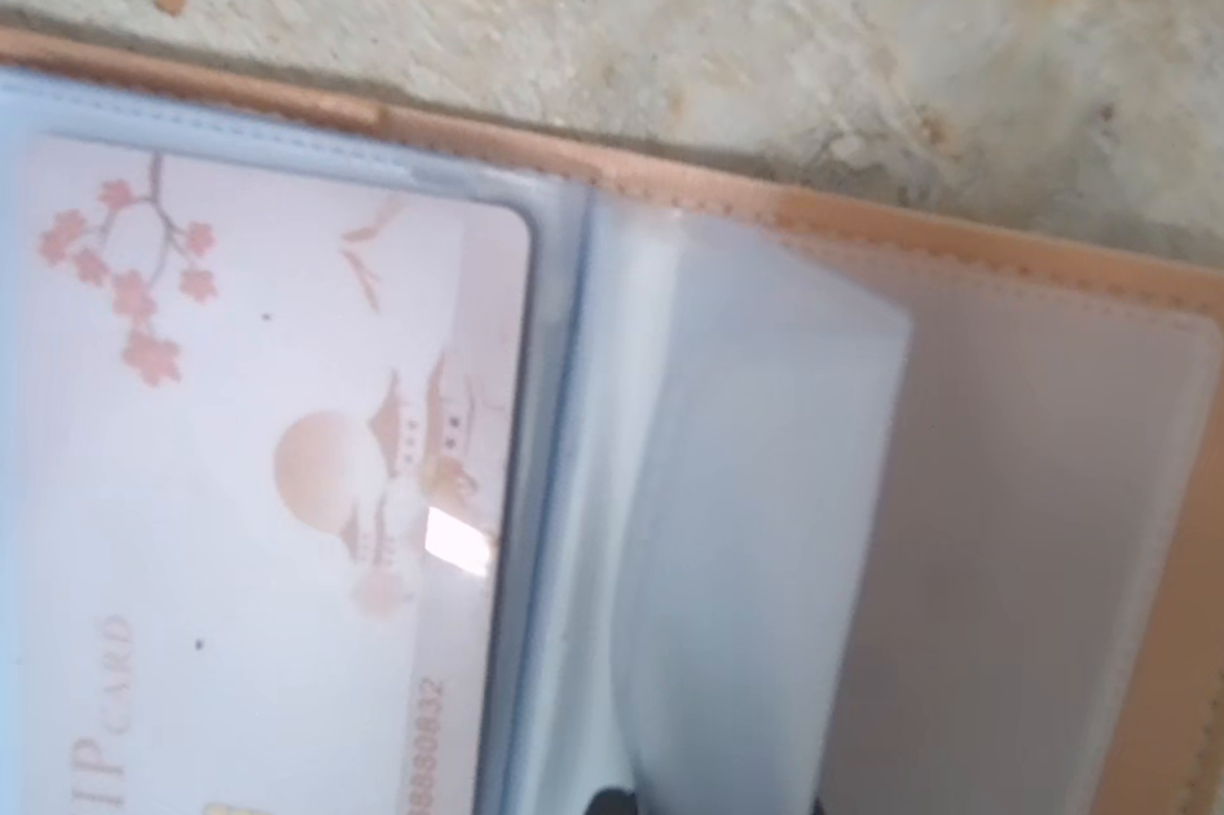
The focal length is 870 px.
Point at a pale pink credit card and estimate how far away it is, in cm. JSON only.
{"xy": [262, 353], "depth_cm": 9.6}
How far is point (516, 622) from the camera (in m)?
0.10
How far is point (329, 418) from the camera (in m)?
0.10
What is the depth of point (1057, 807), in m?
0.10
